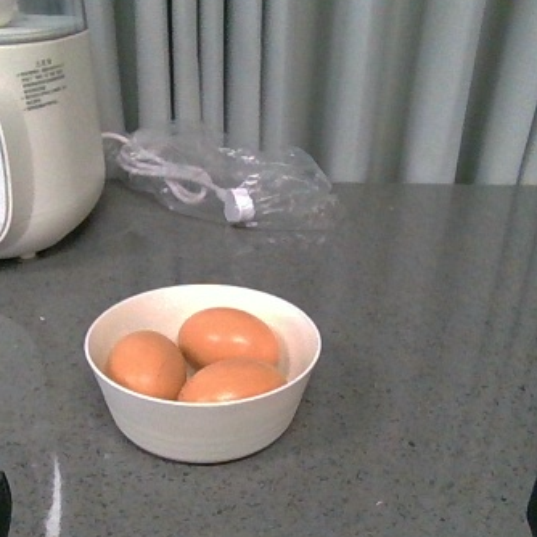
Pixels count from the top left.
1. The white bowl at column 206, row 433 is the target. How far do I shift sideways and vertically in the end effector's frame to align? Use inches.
0.3 inches to the left, 4.3 inches down
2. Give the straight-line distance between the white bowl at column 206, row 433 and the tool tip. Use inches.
approx. 7.5 inches
